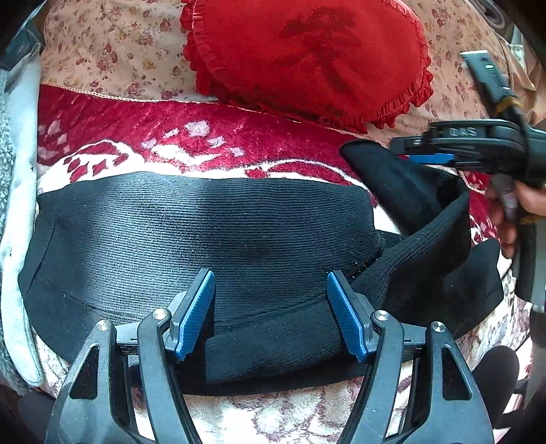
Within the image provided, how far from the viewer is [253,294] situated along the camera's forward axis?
121 mm

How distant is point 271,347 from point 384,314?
0.180 ft

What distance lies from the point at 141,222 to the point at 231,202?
0.200 feet

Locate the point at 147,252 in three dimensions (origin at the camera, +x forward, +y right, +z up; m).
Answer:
(0.113, -0.075, -0.017)

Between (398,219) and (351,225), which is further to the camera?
(398,219)

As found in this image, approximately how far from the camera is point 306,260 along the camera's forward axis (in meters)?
0.130

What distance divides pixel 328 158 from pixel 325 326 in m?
0.174

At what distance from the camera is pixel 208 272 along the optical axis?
0.346 feet

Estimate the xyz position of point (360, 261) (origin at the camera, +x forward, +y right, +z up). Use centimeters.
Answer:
(13.1, 6.1, -2.5)

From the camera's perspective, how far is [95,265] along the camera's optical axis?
0.101 metres

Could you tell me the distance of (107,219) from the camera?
112mm

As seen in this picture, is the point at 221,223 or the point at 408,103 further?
the point at 408,103

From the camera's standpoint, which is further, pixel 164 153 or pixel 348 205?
pixel 164 153

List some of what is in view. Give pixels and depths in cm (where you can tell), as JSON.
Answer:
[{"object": "flowered cover", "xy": [113, 51]}, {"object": "grey fleece", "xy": [10, 191]}, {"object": "round red cushion", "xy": [307, 57], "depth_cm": 20.6}, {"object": "black pants", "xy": [204, 232], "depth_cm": 12.3}]

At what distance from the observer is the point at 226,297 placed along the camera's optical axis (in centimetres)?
11.8

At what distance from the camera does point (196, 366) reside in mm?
84

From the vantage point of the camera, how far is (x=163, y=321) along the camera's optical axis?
6.6 cm

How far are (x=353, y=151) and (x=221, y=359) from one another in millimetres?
226
